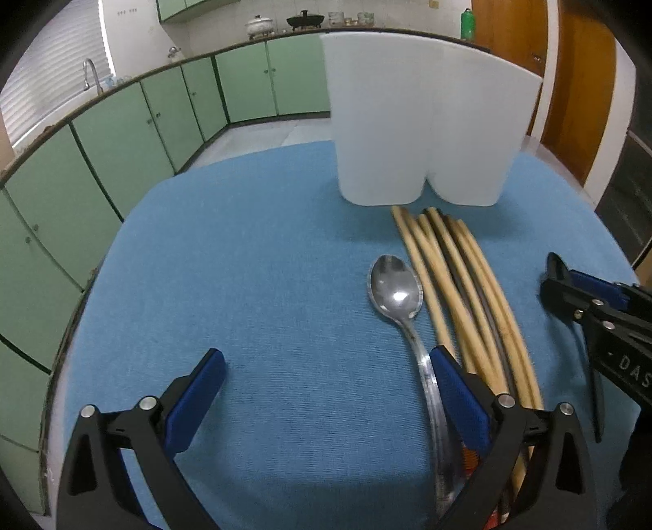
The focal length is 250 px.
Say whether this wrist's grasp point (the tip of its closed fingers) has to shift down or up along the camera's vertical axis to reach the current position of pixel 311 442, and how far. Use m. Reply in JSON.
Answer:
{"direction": "down", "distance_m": 0.039}

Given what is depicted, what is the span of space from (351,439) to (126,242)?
257 millimetres

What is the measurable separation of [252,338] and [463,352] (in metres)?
0.112

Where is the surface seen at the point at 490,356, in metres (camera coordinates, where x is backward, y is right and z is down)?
(-0.104, 0.086, 0.041)

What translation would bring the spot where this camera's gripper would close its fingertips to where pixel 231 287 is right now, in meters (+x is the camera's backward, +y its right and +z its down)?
(-0.017, -0.059, -0.028)

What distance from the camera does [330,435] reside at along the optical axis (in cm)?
9.6

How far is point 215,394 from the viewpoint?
0.098 m

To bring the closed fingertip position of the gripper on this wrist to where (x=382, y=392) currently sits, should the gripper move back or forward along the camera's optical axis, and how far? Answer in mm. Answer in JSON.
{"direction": "back", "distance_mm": 25}

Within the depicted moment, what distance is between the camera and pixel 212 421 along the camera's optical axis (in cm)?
10.0

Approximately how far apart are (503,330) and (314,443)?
11.2 centimetres

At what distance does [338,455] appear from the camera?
9.0 cm

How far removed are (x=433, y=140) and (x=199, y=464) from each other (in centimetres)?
23.8

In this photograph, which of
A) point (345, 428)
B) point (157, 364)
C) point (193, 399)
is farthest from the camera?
point (157, 364)

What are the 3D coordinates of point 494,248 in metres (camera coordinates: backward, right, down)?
(-0.151, 0.123, -0.021)

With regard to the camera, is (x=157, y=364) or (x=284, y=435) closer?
(x=284, y=435)

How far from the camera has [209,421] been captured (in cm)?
10.0

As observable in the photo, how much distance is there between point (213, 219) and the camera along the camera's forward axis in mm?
191

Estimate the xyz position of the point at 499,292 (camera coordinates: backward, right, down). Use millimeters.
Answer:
(-122, 103, 9)

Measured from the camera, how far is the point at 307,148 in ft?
0.828

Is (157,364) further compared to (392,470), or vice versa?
(157,364)

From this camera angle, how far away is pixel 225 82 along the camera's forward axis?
148.9 cm

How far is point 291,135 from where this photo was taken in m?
1.524

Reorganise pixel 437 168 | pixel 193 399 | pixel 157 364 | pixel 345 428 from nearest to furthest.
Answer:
pixel 193 399, pixel 345 428, pixel 157 364, pixel 437 168

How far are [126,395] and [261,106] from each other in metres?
2.217

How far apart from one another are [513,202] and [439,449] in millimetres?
220

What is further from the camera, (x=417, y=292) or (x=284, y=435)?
(x=417, y=292)

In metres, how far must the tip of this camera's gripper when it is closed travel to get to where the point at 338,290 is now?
0.030
